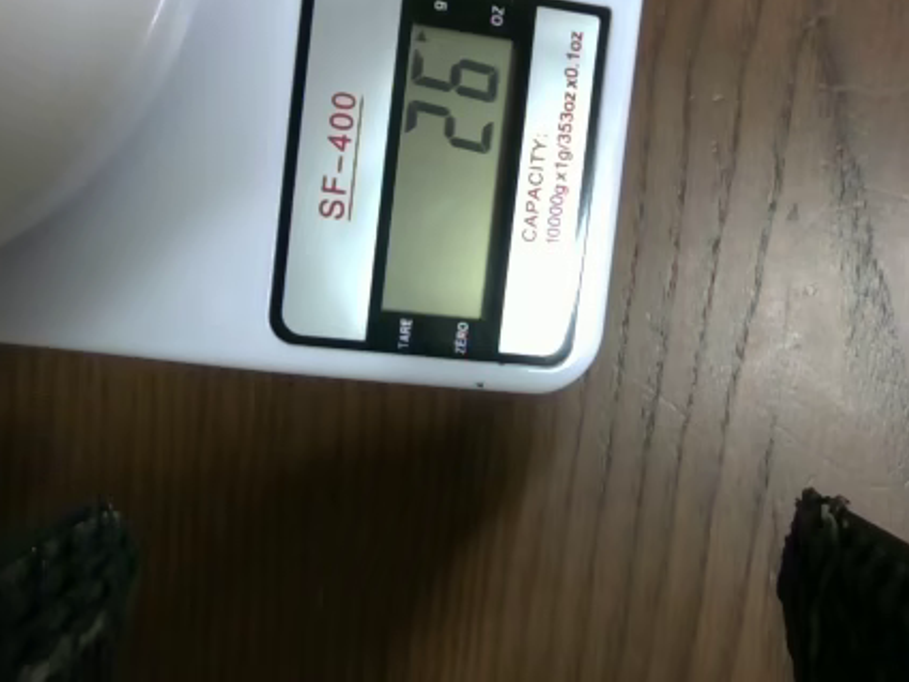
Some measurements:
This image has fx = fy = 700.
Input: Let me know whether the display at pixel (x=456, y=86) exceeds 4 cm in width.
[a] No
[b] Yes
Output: a
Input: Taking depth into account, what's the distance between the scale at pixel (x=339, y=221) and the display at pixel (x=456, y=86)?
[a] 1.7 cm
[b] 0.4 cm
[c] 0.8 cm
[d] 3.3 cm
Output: d
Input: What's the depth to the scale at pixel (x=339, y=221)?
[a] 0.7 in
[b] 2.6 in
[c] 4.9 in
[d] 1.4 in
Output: c
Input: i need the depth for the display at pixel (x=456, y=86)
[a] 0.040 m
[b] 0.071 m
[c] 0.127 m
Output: c
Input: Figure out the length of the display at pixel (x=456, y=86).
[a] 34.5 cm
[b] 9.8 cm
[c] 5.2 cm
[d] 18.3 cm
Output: c
